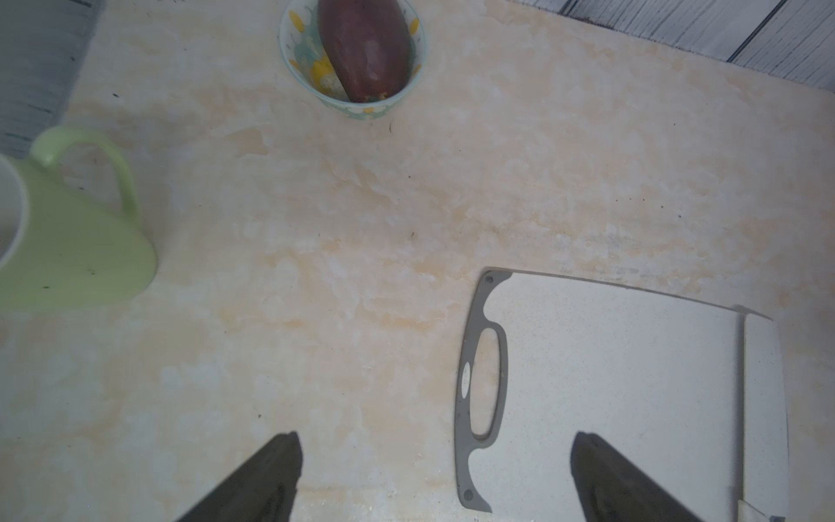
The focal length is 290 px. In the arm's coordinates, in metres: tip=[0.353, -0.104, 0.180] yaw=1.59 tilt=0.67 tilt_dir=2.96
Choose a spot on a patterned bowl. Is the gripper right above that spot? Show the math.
Patterned bowl: pixel (357, 105)
Going straight down, the gripper lands at: (395, 369)
Offset right in the image ≈ -0.036 m
Offset up in the image ≈ 0.197 m
Image right, in the arm's axes = (cos(yaw), sin(yaw)) = (cos(1.59), sin(1.59)) = (-0.019, 1.000)
Image up, in the arm's axes = (-sin(yaw), cos(yaw)) = (-1.000, -0.019)
Move = offset right · image right + offset up · image up = -0.036 · (-0.019, 1.000) + 0.197 · (-1.000, -0.019) = (-0.196, -0.040) m
Goal = tip + move = (0.353, -0.104) + (-0.196, -0.040) = (0.157, -0.144) m
Length of the move = √((-0.196)² + (-0.040)²) = 0.200 m
Lined up (within 0.02 m)? 0.200 ≥ 0.02, so no
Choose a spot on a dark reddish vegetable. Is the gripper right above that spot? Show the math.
Dark reddish vegetable: pixel (365, 49)
Going straight down, the gripper lands at: (395, 369)
Offset right in the image ≈ -0.031 m
Offset up in the image ≈ 0.231 m
Image right, in the arm's axes = (cos(yaw), sin(yaw)) = (cos(1.59), sin(1.59)) = (-0.019, 1.000)
Image up, in the arm's axes = (-sin(yaw), cos(yaw)) = (-1.000, -0.019)
Move = offset right · image right + offset up · image up = -0.031 · (-0.019, 1.000) + 0.231 · (-1.000, -0.019) = (-0.230, -0.035) m
Goal = tip + move = (0.353, -0.104) + (-0.230, -0.035) = (0.123, -0.139) m
Length of the move = √((-0.230)² + (-0.035)²) = 0.233 m
Lined up (within 0.02 m)? 0.233 ≥ 0.02, so no
